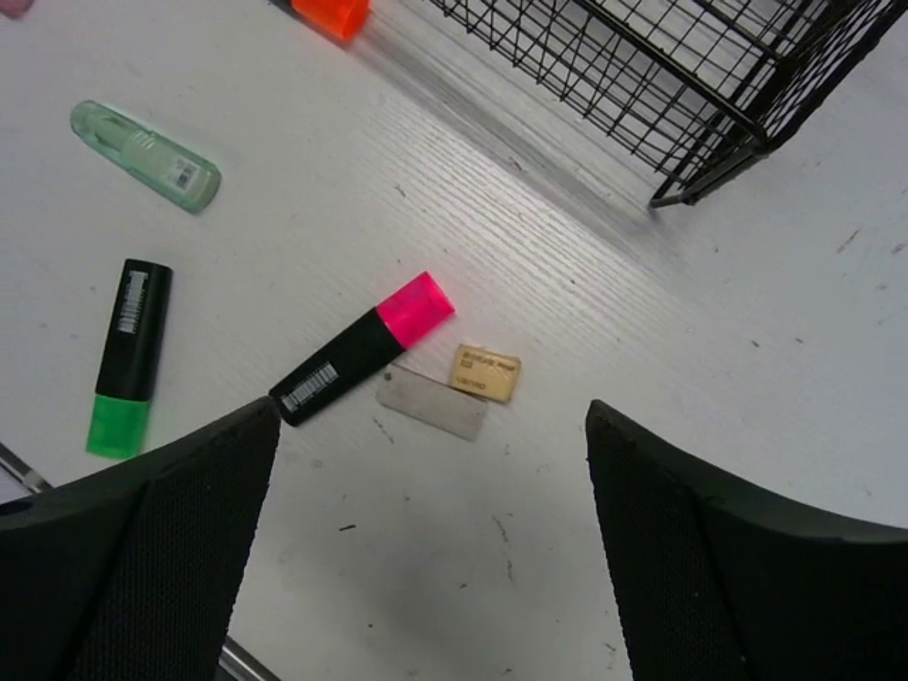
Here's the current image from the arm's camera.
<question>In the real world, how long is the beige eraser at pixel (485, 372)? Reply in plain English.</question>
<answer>I'd say 33 millimeters.</answer>
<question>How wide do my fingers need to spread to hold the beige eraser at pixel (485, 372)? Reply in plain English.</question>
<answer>23 millimeters or so.</answer>
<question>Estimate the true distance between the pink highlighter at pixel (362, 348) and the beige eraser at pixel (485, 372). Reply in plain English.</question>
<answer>Just about 63 millimeters.</answer>
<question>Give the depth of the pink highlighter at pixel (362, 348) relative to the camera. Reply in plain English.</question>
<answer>278 millimeters from the camera.</answer>
